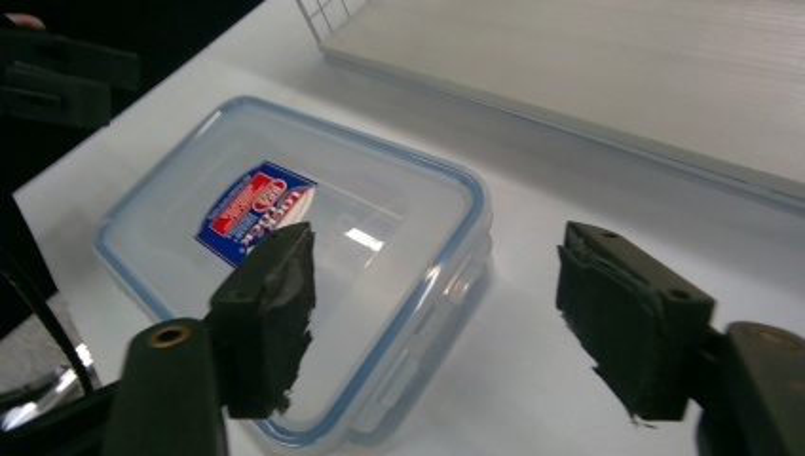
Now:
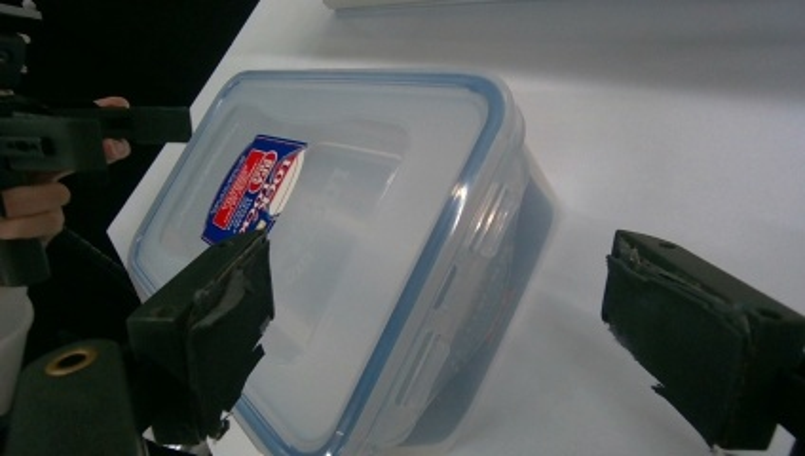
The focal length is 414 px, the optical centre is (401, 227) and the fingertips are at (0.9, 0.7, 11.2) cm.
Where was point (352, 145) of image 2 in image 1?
[359, 197]
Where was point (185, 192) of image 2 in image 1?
[174, 191]
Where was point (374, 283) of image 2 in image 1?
[369, 308]
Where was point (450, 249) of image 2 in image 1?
[433, 293]
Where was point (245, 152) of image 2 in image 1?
[251, 173]
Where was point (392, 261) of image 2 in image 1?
[386, 294]
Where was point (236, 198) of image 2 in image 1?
[238, 211]
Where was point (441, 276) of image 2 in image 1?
[423, 311]
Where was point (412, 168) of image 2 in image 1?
[410, 228]
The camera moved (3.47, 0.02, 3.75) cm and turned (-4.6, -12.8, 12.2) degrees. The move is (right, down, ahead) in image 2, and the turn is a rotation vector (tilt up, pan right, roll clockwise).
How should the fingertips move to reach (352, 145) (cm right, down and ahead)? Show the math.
Same point in image 1: (359, 197)
Lens distortion: small
Corrected for the turn = (359, 197) rotated by (4.6, 12.8, -12.2) degrees = (442, 163)
Parallax in x = 442 - 352 = 90 px
Pixels from centre = 442 - 401 = 41 px
Depth = (focal length * move right - pixels from centre * move ahead) / parallax = (414 * 3.47 - 41 * 3.75) / 90 = (1436.58 - 153.75) / 90 = 1282.83 / 90 = 14.3 cm
Right of the camera = (x - centre x) * depth / focal length = (352 - 401) * 14.3 / 414 = -1.7 cm
Down from the camera = (y - centre y) * depth / focal length = (145 - 227) * 14.3 / 414 = -2.8 cm
Offset = (right, down, depth) - fingertips = (-1.7, -2.8, 14.3) - (0.9, 0.7, 11.2) = (-2.6, -3.5, 3.1) cm
Is that point where the fingertips would close? no
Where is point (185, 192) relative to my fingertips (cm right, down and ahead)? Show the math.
Same point in image 1: (174, 191)
Lens distortion: small
Corrected for the turn = (174, 191) rotated by (4.6, 12.8, -12.2) degrees = (276, 198)
Parallax in x = 276 - 185 = 91 px
Pixels from centre = 276 - 401 = -125 px
Depth = (focal length * move right - pixels from centre * move ahead) / parallax = (414 * 3.47 - (-125) * 3.75) / 91 = (1436.58 - (-468.75)) / 91 = 1905.33 / 91 = 20.9 cm
Right of the camera = (x - centre x) * depth / focal length = (185 - 401) * 20.9 / 414 = -10.9 cm
Down from the camera = (y - centre y) * depth / focal length = (192 - 227) * 20.9 / 414 = -1.8 cm
Offset = (right, down, depth) - fingertips = (-10.9, -1.8, 20.9) - (0.9, 0.7, 11.2) = (-11.8, -2.5, 9.7) cm
Is that point where the fingertips would close? no
